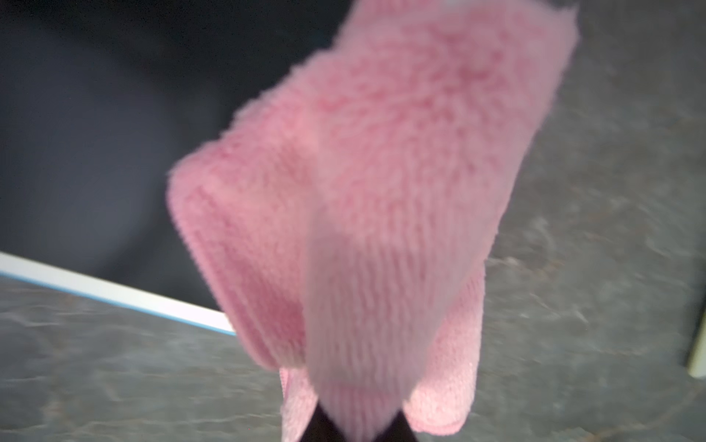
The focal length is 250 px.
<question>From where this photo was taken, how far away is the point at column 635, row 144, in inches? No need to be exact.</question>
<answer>4in</answer>
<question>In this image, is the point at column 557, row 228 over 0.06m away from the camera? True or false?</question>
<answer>true</answer>
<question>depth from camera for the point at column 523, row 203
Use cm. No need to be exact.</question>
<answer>10cm</answer>
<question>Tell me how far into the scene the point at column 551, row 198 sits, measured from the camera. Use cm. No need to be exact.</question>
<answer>10cm</answer>
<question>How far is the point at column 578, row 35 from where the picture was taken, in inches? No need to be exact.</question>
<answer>3in</answer>
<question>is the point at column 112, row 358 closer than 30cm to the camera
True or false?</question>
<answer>true</answer>
